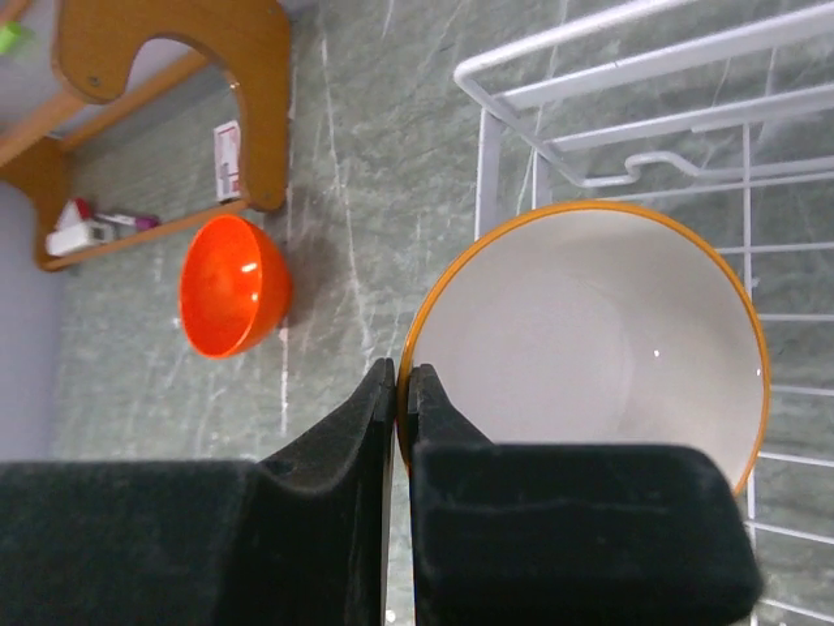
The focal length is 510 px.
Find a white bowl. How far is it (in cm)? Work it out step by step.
Location: (592, 322)
Edges: (428, 296), (768, 364)
Size in pixels = sqrt((768 - 428)**2 + (364 - 296)**2) = 347 px
True size ~ 10.2 cm
Depth = focal length * true size / size in pixels = 510 * 10.2 / 347 = 15.0 cm
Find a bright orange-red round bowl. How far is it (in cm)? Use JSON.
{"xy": [236, 283], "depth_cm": 43.3}
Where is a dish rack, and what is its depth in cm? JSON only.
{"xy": [667, 157], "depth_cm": 23.4}
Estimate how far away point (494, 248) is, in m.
0.148
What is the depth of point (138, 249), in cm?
60.0
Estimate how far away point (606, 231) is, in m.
0.150
